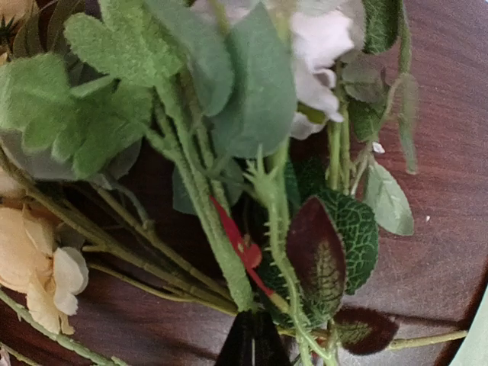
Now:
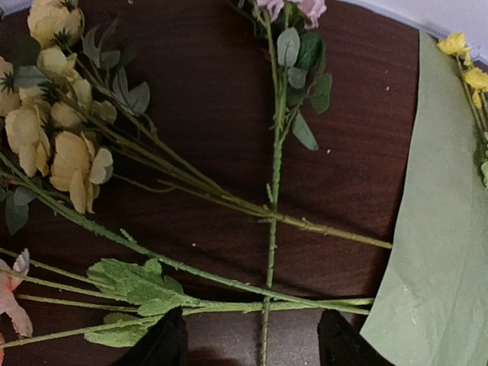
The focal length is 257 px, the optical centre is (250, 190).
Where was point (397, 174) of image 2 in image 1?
out of view
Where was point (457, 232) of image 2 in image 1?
out of view
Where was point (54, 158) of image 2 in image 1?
out of view
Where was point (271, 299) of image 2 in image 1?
out of view
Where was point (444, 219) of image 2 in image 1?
out of view
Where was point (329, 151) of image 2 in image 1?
[428, 218]
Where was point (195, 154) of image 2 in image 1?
hidden
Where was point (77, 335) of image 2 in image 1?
out of view
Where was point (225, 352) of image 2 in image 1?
out of view
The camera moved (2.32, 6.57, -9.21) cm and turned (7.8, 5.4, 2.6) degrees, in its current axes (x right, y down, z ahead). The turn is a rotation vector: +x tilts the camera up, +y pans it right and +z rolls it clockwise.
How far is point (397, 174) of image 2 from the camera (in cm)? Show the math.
Match in image 1: out of view, so can't triangulate
Depth: about 23.8 cm
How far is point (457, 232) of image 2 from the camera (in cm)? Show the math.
Match in image 1: out of view, so can't triangulate
Depth: about 24.7 cm
